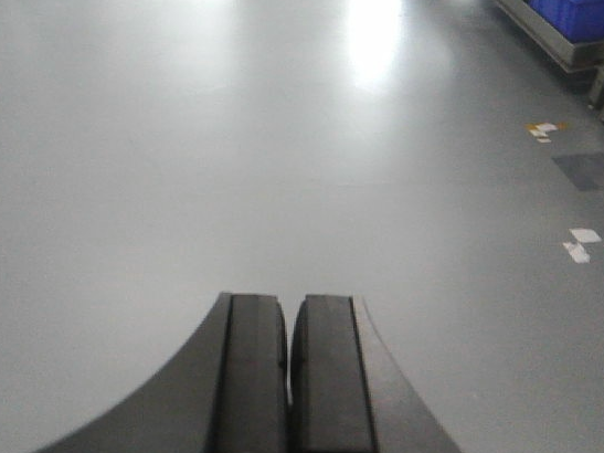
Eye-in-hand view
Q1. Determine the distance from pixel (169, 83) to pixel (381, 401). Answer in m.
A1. 2.14 m

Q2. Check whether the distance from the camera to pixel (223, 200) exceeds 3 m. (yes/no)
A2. No

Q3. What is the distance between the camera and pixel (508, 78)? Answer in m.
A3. 2.13 m

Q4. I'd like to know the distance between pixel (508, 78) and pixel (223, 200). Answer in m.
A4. 1.24 m

